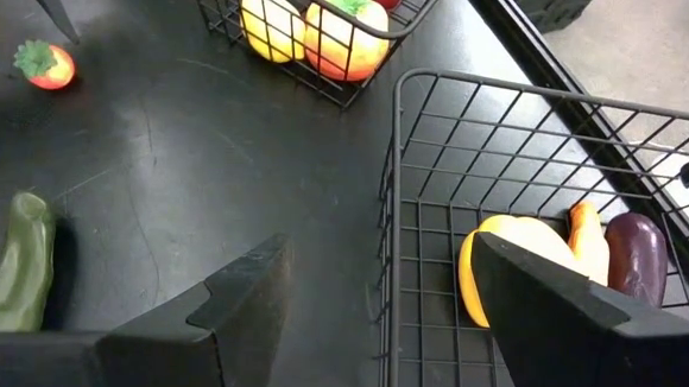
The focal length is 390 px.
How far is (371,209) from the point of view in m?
0.329

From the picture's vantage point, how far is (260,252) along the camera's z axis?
0.305 feet

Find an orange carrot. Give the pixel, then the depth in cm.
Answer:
(587, 240), 30.5 cm

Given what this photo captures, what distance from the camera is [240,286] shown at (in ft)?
0.244

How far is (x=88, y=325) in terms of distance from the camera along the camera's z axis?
261 millimetres

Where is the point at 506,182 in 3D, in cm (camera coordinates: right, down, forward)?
(15.2, -1.1, 36.0)

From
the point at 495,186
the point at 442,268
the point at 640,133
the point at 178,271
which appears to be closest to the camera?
the point at 178,271

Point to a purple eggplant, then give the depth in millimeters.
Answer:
(638, 253), 300 millimeters

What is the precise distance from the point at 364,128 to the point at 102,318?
0.820 feet

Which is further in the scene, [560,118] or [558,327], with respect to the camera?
[560,118]

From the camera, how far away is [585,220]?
320 millimetres

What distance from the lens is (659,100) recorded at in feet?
5.661

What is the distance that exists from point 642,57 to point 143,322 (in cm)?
240.6

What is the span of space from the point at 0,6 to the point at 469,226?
460 mm

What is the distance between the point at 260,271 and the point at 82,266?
0.258 m

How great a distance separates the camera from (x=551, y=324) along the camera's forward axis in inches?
2.81

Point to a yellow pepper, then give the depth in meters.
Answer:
(524, 234), 0.268 meters

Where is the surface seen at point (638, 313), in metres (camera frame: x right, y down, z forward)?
(0.048, 0.020, 0.062)

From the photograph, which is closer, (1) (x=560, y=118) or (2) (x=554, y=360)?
(2) (x=554, y=360)

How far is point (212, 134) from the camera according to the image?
1.094 feet
